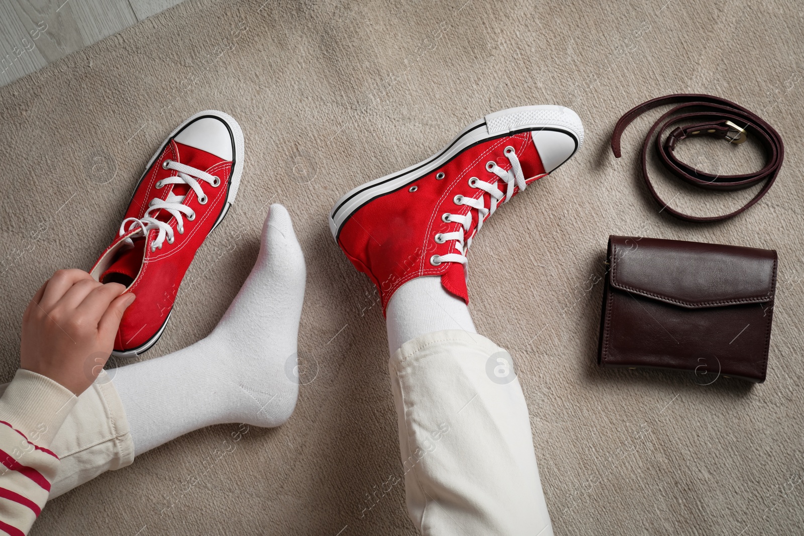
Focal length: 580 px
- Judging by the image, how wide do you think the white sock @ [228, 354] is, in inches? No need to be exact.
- About 4 inches, judging by the image.
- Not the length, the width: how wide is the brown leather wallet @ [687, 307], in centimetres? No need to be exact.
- I'd say 16 centimetres.
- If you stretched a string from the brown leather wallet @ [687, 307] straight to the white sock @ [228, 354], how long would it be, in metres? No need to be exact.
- It's about 0.44 metres.
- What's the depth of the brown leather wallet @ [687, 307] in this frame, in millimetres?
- 555 millimetres from the camera.
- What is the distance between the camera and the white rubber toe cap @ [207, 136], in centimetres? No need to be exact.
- Looks like 59 centimetres.
